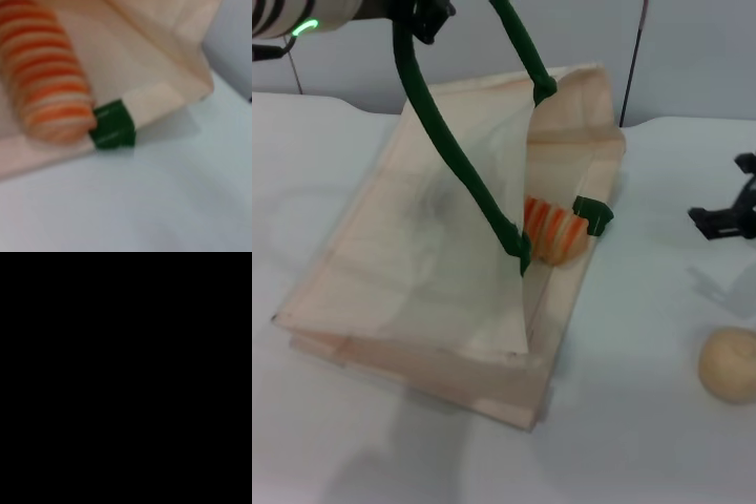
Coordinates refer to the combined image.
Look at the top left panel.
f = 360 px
To pick up the green handle stub at 113,125, how wide is it across (centimeters)?
Answer: 3.2 cm
Distance of the bread at 39,70 from the lens (centimeters)?
Answer: 29.0 cm
How far off is the green handle stub at 113,125 from whoever took this picture (centimeters)?
Answer: 29.8 cm
